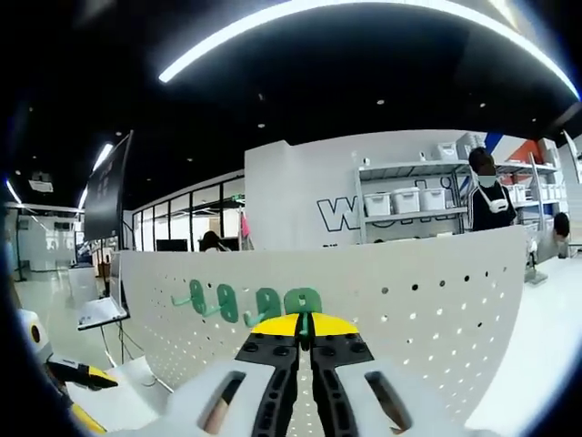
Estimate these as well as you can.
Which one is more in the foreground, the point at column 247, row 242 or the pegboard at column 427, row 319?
the pegboard at column 427, row 319
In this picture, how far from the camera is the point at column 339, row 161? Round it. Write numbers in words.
two hundred sixty-two centimetres
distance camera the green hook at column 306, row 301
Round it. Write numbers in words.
twelve centimetres
